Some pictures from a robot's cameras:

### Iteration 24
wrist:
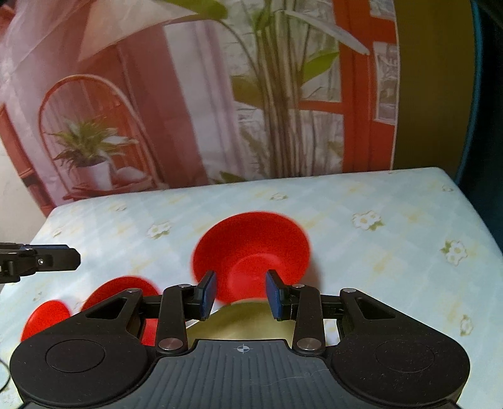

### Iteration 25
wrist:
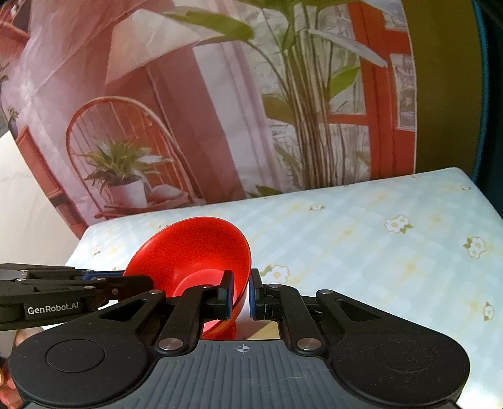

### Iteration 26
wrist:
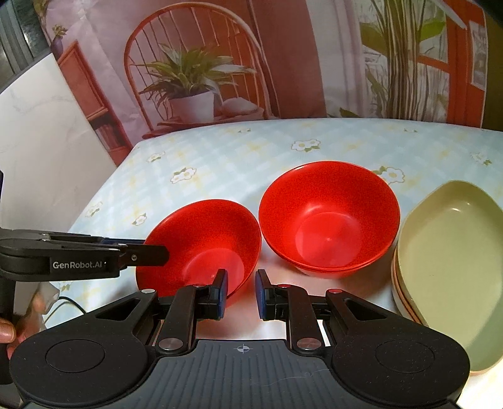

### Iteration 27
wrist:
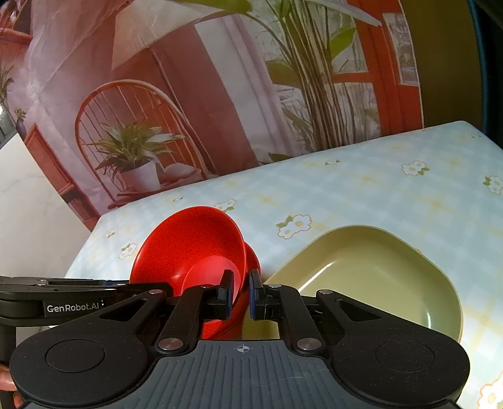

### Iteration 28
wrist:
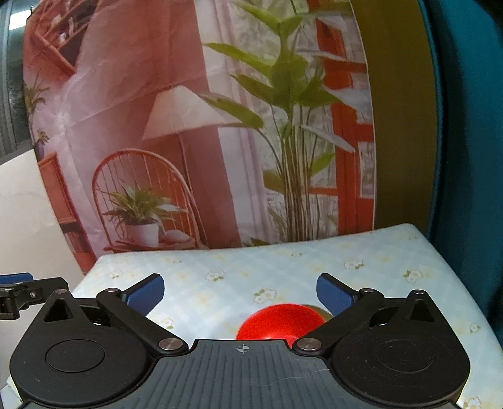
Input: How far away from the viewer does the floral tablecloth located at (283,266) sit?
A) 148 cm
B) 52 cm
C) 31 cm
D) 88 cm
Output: B
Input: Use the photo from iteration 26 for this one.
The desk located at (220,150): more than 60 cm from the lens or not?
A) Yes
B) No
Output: B
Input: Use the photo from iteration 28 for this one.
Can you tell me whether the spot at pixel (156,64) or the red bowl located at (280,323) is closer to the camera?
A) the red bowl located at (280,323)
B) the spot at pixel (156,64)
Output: A
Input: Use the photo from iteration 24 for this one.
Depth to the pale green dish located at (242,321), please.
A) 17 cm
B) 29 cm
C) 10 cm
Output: A
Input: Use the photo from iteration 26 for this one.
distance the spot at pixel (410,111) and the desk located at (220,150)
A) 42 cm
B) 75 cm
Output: A
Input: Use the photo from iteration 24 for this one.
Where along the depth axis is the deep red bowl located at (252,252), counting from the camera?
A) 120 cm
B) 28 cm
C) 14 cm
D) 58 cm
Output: B
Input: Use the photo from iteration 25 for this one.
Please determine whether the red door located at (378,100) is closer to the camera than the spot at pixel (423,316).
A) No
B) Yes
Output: A
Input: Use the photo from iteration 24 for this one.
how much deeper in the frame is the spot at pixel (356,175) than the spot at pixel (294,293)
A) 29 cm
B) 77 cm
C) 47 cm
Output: A
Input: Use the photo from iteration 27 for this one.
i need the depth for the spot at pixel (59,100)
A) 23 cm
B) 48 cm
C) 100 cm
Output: B
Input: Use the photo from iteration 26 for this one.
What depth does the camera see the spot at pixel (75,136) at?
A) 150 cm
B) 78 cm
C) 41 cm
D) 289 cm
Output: B
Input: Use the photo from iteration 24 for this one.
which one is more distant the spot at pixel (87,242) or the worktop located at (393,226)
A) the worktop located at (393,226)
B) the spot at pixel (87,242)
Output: B
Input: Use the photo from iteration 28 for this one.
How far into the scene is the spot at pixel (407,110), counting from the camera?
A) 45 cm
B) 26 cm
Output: A
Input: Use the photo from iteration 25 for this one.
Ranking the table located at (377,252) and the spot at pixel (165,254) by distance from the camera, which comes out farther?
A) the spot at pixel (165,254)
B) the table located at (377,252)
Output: B
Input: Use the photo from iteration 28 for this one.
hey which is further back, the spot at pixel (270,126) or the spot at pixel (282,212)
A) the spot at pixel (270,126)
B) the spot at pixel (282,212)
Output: B
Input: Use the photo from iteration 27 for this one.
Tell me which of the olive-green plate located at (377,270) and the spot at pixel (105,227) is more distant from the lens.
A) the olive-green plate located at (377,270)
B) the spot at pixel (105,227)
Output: B
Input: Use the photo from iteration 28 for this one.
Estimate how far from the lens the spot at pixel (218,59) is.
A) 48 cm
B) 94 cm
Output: A
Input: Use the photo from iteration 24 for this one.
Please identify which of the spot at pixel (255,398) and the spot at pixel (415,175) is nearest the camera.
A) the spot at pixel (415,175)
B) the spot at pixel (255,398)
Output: B
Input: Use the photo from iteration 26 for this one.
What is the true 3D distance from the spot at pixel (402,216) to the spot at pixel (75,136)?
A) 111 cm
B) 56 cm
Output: A
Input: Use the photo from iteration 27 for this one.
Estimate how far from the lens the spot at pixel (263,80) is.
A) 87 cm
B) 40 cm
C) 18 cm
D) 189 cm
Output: B
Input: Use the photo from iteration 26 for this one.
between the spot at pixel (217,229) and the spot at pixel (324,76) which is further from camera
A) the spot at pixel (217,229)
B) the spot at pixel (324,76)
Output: B
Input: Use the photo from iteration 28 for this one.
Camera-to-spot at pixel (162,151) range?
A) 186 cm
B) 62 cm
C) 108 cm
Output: B
